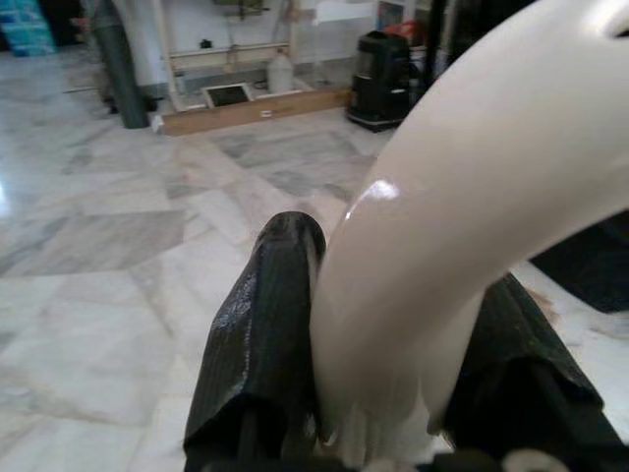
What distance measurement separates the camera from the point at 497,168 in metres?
0.062

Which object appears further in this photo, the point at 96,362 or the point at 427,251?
the point at 96,362

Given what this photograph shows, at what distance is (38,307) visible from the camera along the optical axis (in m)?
1.012

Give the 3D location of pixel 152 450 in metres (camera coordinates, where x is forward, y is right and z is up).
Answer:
(0.771, -0.330, -0.437)

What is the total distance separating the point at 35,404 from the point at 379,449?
3.394 feet

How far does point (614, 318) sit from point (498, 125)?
121.8cm

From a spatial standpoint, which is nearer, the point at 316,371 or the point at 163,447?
the point at 316,371

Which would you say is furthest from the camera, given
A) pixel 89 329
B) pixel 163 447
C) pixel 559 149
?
pixel 89 329

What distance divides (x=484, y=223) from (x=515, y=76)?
2.4 cm

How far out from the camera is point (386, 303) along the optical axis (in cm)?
7.3

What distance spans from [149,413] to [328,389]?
2.970ft

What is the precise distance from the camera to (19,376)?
869mm

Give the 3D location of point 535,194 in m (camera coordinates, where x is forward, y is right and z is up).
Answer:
(0.060, 0.033, 0.006)

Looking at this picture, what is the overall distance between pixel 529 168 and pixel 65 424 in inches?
40.02

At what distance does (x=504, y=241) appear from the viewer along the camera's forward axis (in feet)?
0.214

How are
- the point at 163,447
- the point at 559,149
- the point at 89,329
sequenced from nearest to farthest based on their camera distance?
the point at 559,149
the point at 163,447
the point at 89,329

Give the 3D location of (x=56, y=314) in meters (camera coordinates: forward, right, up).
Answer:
(0.992, -0.671, -0.214)

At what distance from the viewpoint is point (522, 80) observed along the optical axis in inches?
2.43

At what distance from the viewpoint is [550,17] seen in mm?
63

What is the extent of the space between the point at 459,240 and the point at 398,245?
1.1 centimetres

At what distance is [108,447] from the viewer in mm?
777

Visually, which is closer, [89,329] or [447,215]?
[447,215]

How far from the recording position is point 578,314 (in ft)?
3.326
